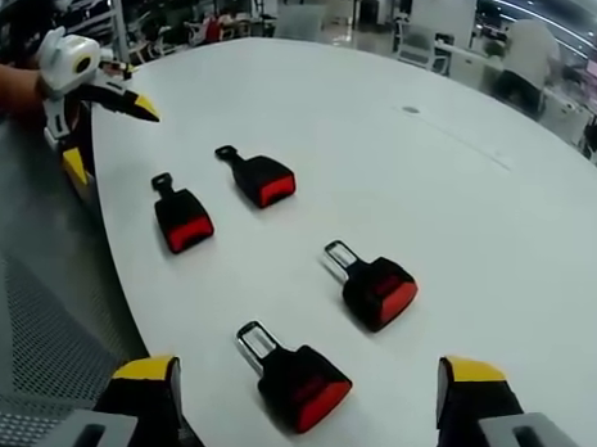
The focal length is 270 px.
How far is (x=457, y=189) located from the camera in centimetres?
36.7

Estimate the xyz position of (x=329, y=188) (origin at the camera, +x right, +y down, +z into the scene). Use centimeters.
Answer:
(3.9, -4.5, 34.6)

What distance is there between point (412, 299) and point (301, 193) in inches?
7.24

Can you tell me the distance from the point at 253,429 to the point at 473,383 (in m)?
0.16

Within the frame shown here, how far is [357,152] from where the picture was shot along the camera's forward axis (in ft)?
1.36

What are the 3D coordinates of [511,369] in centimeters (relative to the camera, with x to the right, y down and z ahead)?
(20.1, 12.9, 16.9)

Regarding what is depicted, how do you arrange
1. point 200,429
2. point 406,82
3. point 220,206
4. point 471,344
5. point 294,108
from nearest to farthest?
1. point 200,429
2. point 471,344
3. point 220,206
4. point 294,108
5. point 406,82

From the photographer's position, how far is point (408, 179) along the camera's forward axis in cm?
37.5

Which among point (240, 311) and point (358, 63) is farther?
point (358, 63)

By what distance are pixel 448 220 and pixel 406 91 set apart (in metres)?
0.51

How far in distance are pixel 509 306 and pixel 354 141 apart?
33.9cm

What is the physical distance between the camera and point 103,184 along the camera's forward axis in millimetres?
358

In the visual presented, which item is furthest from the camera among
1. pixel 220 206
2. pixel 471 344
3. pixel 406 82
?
pixel 406 82

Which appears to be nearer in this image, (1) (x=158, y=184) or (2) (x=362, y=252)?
(2) (x=362, y=252)

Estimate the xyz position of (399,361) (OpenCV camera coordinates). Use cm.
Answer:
(8.2, 10.8, 18.7)

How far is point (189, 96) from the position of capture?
59.9 cm

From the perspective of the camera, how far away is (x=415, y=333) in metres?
0.20

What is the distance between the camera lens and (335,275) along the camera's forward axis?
0.818ft

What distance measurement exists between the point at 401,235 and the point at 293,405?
21.2 centimetres

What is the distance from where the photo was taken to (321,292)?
0.772ft

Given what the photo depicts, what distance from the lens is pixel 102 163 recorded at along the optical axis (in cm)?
40.5

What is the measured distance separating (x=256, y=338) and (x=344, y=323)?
0.07 metres

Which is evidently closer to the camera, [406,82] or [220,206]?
[220,206]
